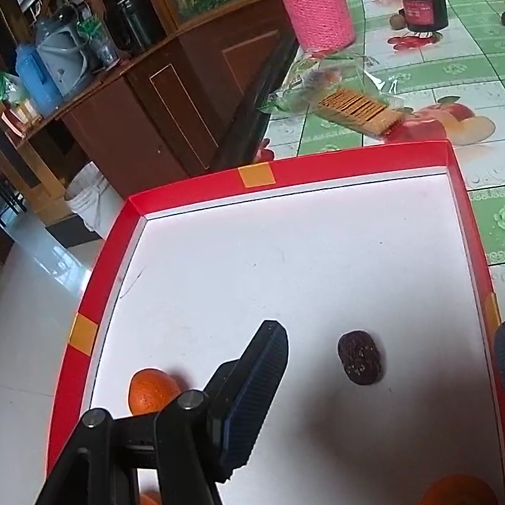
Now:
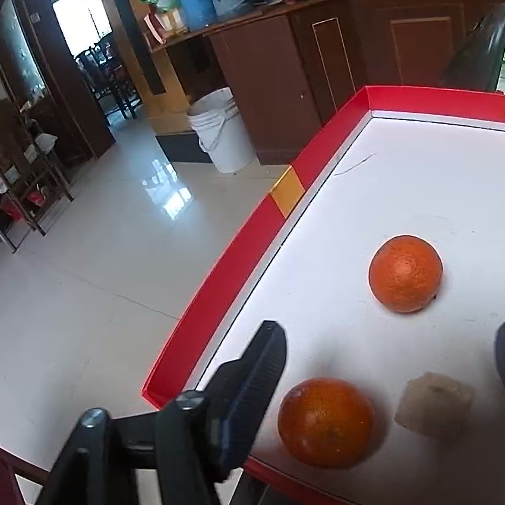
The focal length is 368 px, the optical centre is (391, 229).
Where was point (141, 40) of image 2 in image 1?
[5, 138]
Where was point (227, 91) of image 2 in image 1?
[92, 165]
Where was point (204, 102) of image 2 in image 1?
[77, 182]
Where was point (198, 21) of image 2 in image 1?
[48, 105]
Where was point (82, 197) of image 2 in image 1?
[1, 308]
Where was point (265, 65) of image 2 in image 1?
[118, 131]
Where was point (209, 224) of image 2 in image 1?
hidden
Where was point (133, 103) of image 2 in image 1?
[19, 197]
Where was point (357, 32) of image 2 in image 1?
[194, 72]
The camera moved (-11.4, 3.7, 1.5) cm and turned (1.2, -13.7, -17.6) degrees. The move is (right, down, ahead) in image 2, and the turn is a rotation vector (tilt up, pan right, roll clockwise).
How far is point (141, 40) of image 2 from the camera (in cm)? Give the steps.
Match in image 1: (5, 138)
Lens distortion: too large to triangulate
Depth by eye ≈ 138.6 cm
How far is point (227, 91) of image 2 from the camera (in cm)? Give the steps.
Match in image 1: (92, 165)
Lens distortion: too large to triangulate
Depth by eye ≈ 160.9 cm
